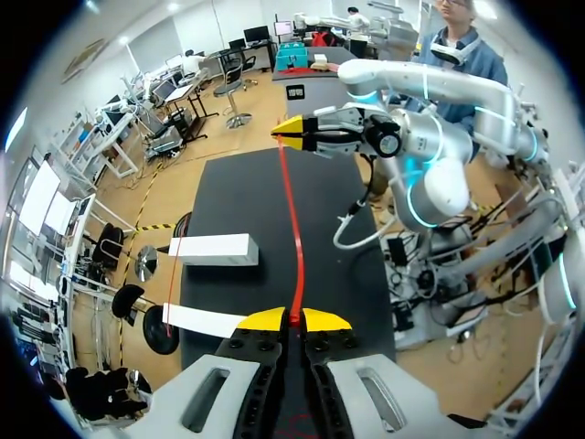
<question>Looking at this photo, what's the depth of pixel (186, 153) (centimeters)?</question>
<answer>213.4 cm.</answer>
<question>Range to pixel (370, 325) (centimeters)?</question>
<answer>48.3 cm.</answer>
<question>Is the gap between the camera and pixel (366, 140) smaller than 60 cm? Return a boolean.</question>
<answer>True</answer>
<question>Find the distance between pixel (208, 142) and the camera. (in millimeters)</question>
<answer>2169 mm.</answer>
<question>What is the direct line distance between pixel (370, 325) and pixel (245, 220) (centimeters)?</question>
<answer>53.6 cm.</answer>
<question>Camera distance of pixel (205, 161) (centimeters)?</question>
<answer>199.1 cm.</answer>
